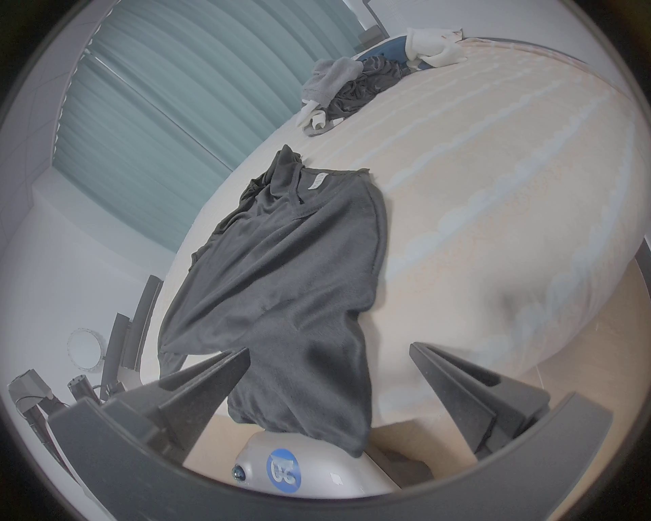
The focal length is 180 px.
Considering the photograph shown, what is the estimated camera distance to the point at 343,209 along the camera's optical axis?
5.91 inches

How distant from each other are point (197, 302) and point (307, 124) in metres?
0.461

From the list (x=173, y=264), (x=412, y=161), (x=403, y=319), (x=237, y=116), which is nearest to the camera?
(x=403, y=319)

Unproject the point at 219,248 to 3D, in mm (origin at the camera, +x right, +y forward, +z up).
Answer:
(-229, 347, 27)

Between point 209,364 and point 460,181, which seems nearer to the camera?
point 209,364

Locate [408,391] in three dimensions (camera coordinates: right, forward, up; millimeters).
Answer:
(47, 78, -73)

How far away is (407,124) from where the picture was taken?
19.1 centimetres

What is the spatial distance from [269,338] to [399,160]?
214 millimetres

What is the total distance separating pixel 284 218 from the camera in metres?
0.224

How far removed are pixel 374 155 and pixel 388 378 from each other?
0.746ft

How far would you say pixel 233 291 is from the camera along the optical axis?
8.57 inches

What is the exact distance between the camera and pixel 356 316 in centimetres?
11.3

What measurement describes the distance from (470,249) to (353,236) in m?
0.085

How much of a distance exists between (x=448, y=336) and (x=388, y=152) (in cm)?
19.9

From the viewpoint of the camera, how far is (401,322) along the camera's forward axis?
3.79 inches

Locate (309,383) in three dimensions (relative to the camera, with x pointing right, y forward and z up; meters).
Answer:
(-0.010, 0.102, -0.082)

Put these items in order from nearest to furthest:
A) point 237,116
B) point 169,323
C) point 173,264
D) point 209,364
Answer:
point 209,364 → point 169,323 → point 173,264 → point 237,116

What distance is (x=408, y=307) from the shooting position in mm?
98

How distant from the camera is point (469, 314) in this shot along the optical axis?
76 mm

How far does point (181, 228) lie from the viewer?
1.852 meters

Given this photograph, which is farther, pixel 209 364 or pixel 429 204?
pixel 429 204

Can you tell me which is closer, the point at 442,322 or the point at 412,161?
the point at 442,322

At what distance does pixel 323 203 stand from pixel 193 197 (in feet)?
7.014
